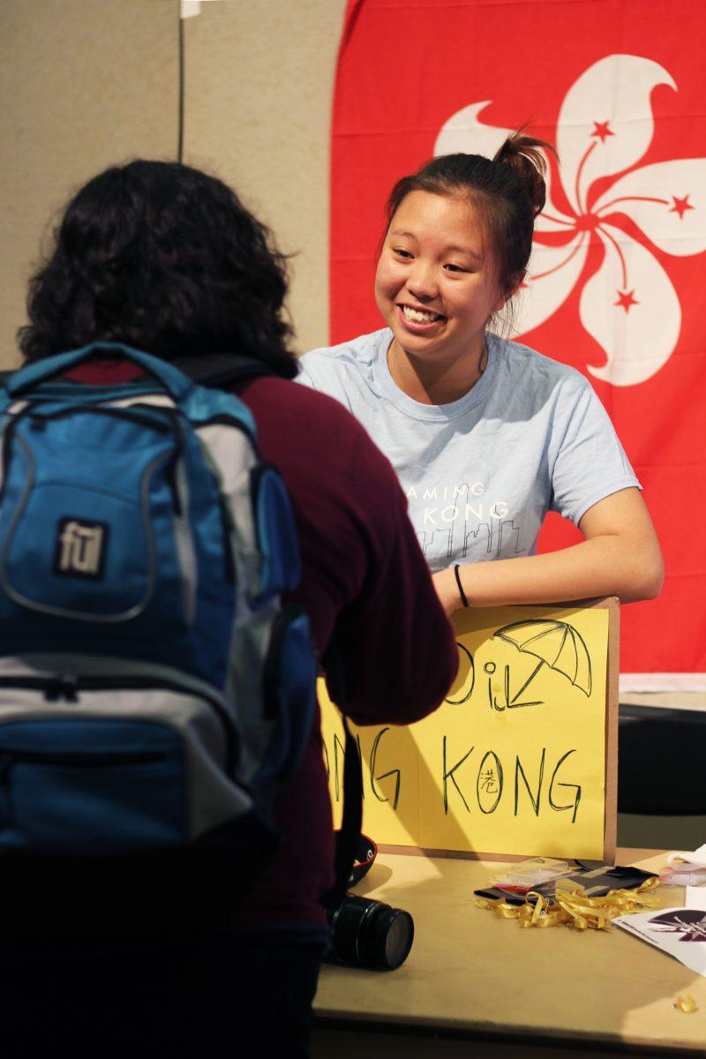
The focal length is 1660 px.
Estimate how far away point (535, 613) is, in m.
1.81
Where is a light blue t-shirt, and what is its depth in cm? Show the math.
Location: (482, 446)
Opposite edges: (297, 379), (637, 484)
Size in the image = sqrt((637 - 297)^2 + (484 - 379)^2) = 356 px
Real size: about 41.1 cm
Depth = focal length * real size / size in the image = 1660 * 41.1 / 356 = 191.6 cm
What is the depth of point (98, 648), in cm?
119.8
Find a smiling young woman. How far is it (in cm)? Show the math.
Location: (484, 399)
Opposite edges: (413, 175), (552, 598)
Size in the image = sqrt((552 - 413)^2 + (598 - 175)^2) = 445 px
Real size: about 51.4 cm
Depth = focal length * real size / size in the image = 1660 * 51.4 / 445 = 191.7 cm
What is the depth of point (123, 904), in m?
1.24
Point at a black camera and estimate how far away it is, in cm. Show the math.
Location: (368, 922)
Opposite edges: (361, 835), (378, 967)
Size in the image = sqrt((378 - 361)^2 + (967 - 835)^2) = 133 px
Real size: about 12.3 cm
Depth = focal length * real size / size in the image = 1660 * 12.3 / 133 = 153.5 cm
